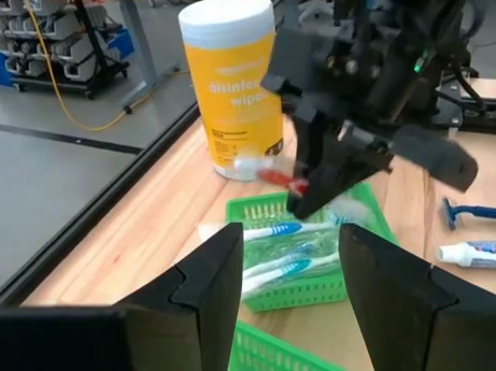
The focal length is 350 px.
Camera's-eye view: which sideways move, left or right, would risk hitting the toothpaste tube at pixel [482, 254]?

right

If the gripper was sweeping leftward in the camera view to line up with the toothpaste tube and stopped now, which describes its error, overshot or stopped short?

overshot

